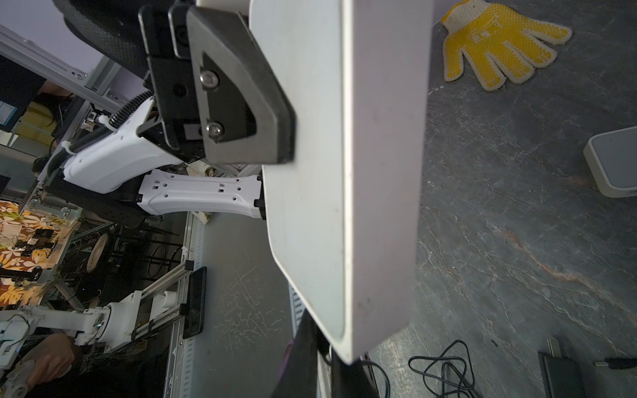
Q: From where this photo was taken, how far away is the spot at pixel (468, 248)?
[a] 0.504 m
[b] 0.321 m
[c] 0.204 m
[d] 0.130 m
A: b
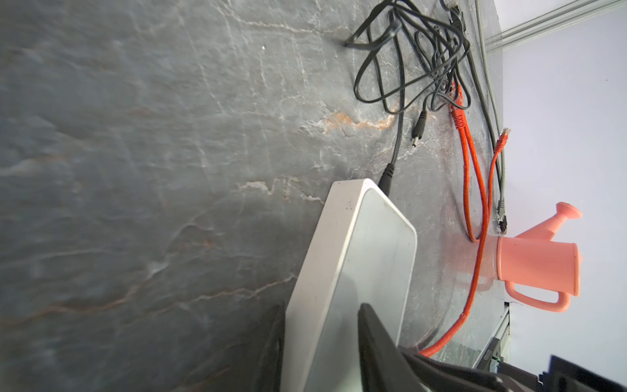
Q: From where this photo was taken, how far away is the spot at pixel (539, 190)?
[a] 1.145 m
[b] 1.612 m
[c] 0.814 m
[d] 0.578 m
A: d
